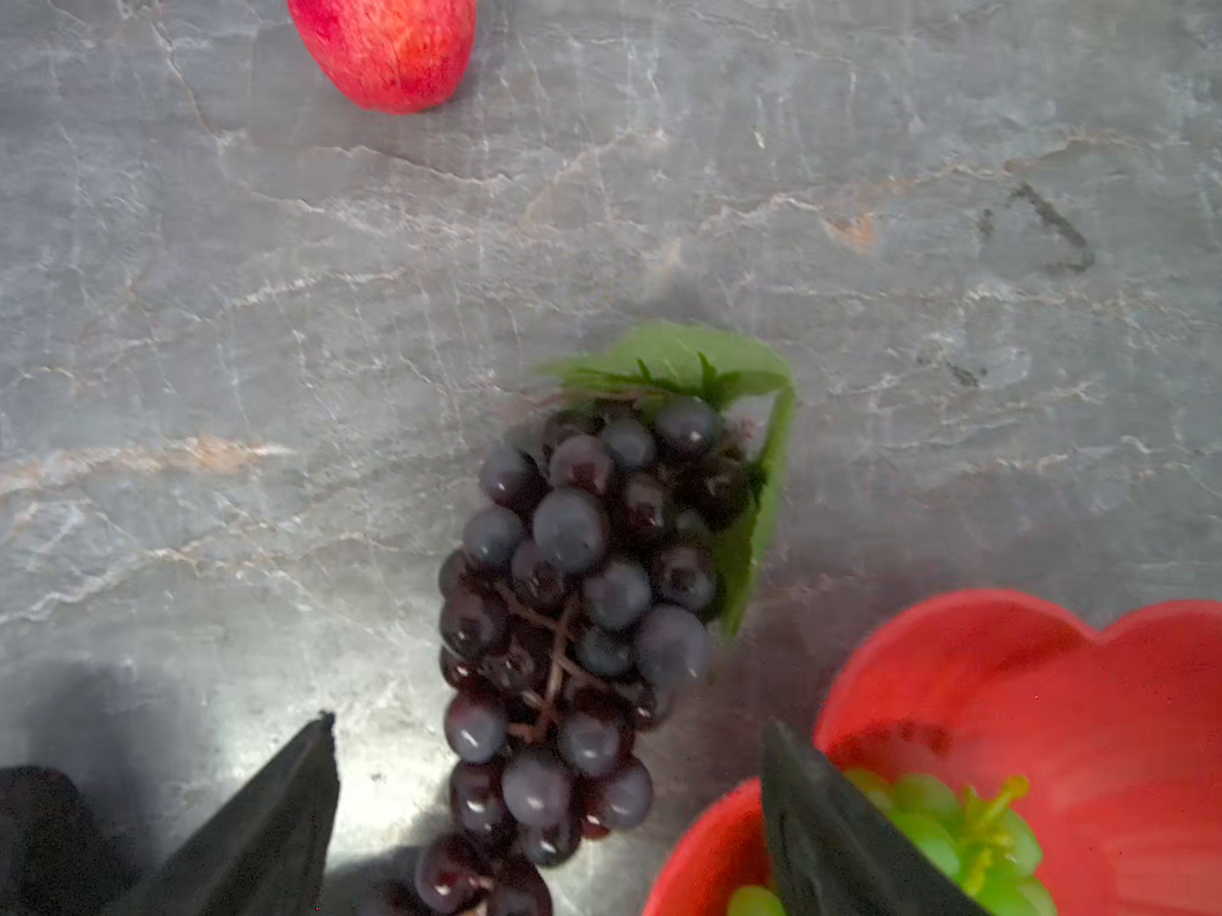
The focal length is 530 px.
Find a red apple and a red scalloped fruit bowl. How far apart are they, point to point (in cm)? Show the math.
Red apple: pixel (390, 46), depth: about 15.1 cm
Red scalloped fruit bowl: pixel (1137, 715), depth: about 16.3 cm
Offset across the image: about 29.4 cm
Depth offset = 16.3 - 15.1 = 1.2 cm
Distance = sqrt(offset across the image^2 + depth offset^2) = sqrt(29.4^2 + 1.2^2) = 29.4 cm
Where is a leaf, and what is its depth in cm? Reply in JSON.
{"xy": [719, 366], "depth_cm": 15.3}
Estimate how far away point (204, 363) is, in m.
0.18
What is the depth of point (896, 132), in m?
0.20
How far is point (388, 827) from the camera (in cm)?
17.1
